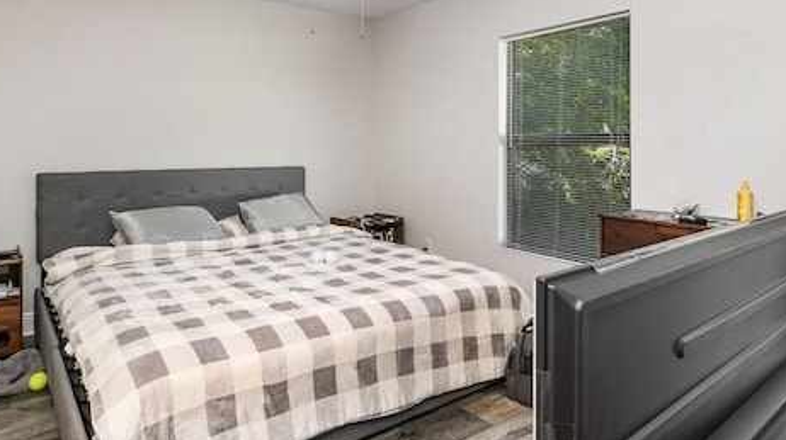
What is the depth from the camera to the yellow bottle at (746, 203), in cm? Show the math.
Edge pixels: (744, 179), (745, 221)
Real span across the line of sight ≈ 20.5 cm
Span in pixels = √((745 - 744)² + (221 - 179)²) = 42 px
Focal length ≈ 500 px
Depth = focal length × real span / span in pixels = 500 × 20.5 / 42 = 244.0 cm
